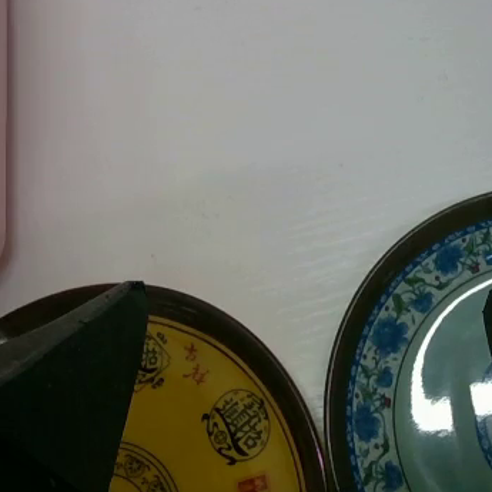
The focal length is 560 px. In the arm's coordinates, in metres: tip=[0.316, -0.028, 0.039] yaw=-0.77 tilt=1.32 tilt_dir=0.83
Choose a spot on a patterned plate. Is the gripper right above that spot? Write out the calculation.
Patterned plate: at (422, 451)
Where the gripper would land: (332, 335)
Error right in the picture ≈ 0.027 m
Error up in the picture ≈ -0.035 m
Picture right, in the arm's axes = (cos(yaw), sin(yaw)) = (cos(-0.77), sin(-0.77)) = (0.718, -0.696)
Picture up, in the arm's axes = (-sin(yaw), cos(yaw)) = (0.696, 0.718)
Move = error right · picture right + error up · picture up = 0.027 · (0.718, -0.696) + (-0.035) · (0.696, 0.718) = (-0.005, -0.044) m
Goal = tip + move = (0.316, -0.028) + (-0.005, -0.044) = (0.311, -0.072) m
Length of the move = √((-0.005)² + (-0.044)²) = 0.044 m
Lined up (within 0.02 m)? 0.044 ≥ 0.02, so no
